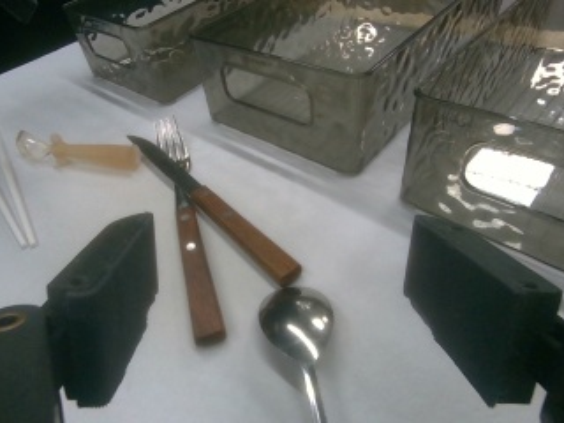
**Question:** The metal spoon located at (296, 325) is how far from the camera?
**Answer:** Approx. 187 millimetres.

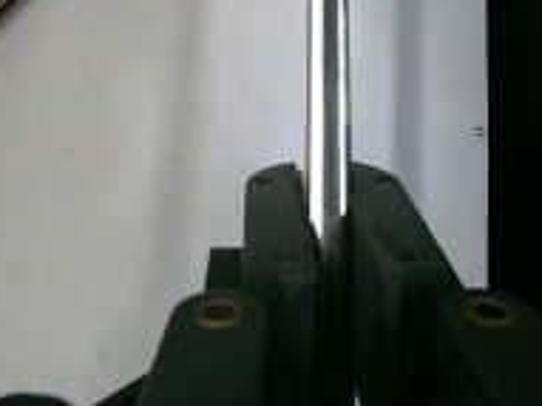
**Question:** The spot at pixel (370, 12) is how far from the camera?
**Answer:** Approx. 164 millimetres.

